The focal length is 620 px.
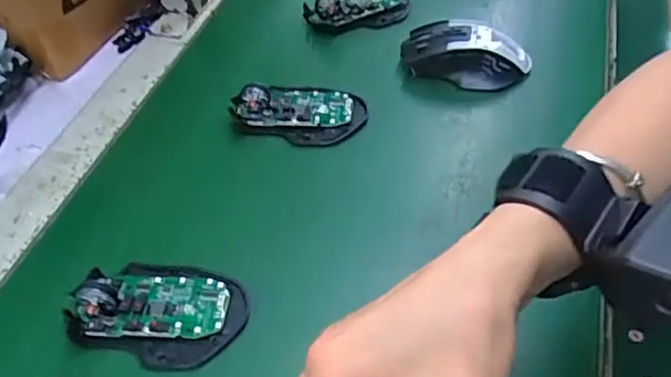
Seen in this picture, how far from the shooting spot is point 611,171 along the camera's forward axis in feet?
0.91

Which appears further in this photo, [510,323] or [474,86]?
[474,86]

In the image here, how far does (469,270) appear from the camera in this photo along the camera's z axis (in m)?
0.24

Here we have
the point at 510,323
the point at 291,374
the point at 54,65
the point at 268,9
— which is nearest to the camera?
the point at 510,323

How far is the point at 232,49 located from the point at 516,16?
0.29 m

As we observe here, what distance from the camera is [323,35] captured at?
24.96 inches

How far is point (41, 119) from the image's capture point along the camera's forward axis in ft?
1.84

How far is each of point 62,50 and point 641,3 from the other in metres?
0.58

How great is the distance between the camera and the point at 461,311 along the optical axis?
0.755ft

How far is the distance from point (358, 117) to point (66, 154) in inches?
9.88

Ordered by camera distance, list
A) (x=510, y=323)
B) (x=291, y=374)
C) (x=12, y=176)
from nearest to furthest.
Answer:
(x=510, y=323), (x=291, y=374), (x=12, y=176)

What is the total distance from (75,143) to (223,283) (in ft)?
0.71

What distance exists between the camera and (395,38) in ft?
2.01

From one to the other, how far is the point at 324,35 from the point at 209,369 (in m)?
0.37

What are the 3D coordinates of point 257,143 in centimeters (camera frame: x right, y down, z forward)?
(-6.8, -3.9, 53.5)

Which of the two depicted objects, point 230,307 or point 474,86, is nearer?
point 230,307

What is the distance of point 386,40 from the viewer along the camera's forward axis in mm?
616

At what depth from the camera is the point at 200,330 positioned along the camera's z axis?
0.40m

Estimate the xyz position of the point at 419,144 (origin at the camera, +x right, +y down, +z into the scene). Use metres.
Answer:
(0.070, -0.037, 0.523)

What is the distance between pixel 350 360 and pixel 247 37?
18.98 inches

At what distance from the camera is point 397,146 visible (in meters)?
0.52

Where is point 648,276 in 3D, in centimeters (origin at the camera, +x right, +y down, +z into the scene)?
(11.4, 3.2, 23.0)
